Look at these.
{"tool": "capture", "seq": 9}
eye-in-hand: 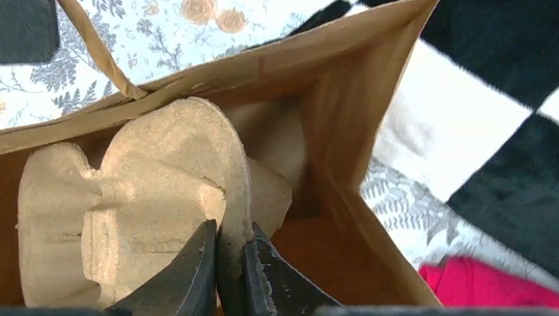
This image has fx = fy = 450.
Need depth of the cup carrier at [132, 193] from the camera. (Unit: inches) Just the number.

5.6

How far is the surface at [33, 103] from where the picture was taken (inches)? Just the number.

18.6

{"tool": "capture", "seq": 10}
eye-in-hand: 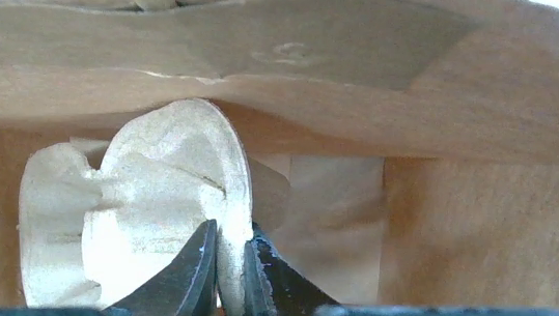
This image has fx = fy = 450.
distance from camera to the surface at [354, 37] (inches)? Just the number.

3.9

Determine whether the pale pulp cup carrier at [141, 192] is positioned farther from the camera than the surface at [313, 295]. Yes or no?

yes

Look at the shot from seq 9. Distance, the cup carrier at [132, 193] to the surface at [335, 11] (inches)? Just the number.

11.1

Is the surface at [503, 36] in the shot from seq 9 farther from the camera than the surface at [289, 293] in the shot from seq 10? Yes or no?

yes

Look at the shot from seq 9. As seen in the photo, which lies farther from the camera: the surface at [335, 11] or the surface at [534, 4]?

surface at [335, 11]

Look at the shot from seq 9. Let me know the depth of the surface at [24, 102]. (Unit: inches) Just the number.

18.6

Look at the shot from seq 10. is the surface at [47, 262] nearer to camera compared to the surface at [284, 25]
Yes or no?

no

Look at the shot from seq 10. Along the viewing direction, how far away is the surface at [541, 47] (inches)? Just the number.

3.7

